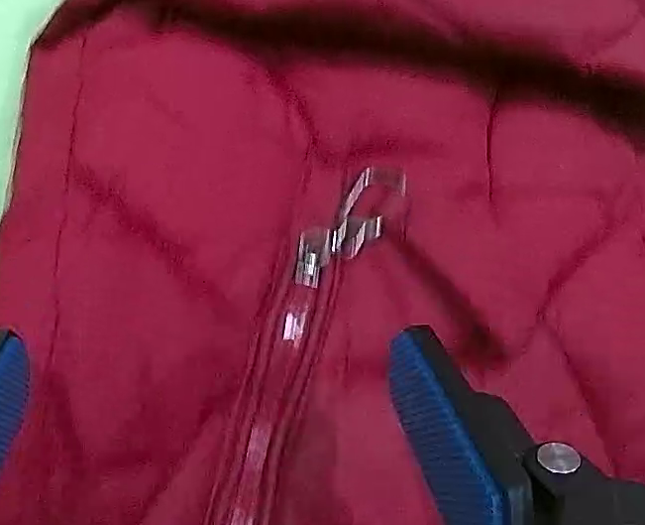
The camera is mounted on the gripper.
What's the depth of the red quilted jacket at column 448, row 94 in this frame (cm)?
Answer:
approx. 20.4 centimeters
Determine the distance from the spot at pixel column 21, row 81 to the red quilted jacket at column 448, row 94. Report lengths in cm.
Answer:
approx. 15.2 centimeters
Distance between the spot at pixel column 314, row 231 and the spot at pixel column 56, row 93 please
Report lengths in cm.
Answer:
approx. 9.0 centimeters
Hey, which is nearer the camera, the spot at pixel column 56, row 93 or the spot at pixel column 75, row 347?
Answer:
the spot at pixel column 75, row 347
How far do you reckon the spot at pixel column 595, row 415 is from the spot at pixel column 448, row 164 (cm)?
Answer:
approx. 9.6 centimeters
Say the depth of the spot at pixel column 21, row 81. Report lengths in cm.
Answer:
approx. 19.8 centimeters
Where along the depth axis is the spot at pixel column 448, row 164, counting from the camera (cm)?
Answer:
approx. 19.5 centimeters
